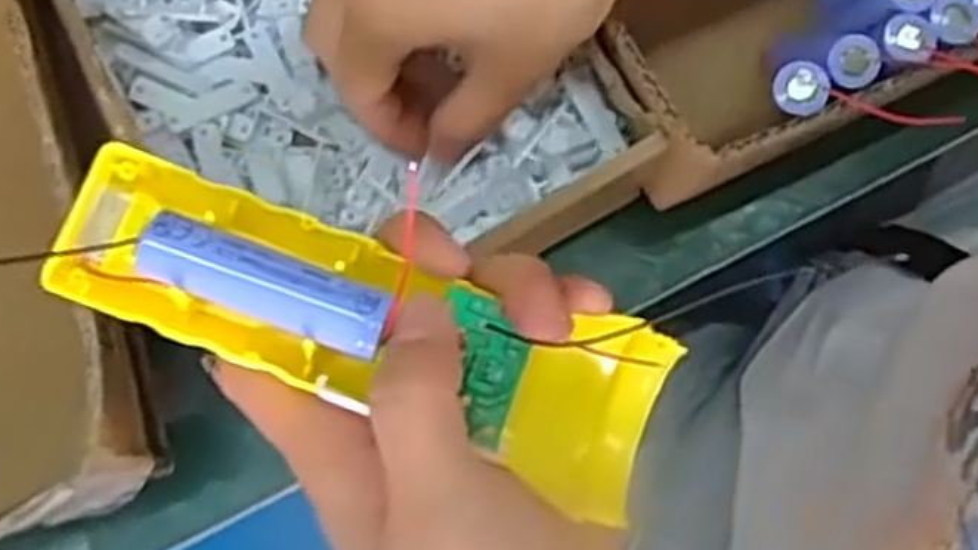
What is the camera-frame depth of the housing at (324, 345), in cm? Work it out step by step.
Edges: (78, 193), (643, 435)
Real size parallel to the image plane ≈ 16.3 cm
Size in pixels = √((643 - 78)² + (435 - 193)²) = 615 px
Focal length ≈ 1050 px
Depth = focal length · real size / size in pixels = 1050 · 16.3 / 615 = 27.8 cm
